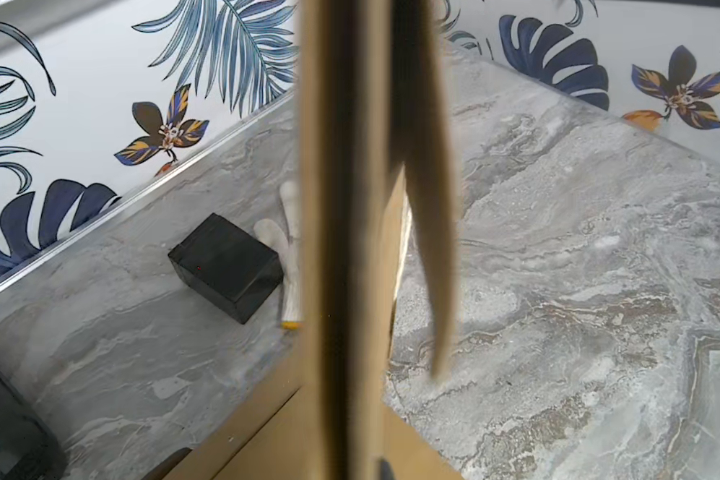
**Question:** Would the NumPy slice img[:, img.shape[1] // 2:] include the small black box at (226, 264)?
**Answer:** no

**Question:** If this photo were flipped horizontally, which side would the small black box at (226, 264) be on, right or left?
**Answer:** right

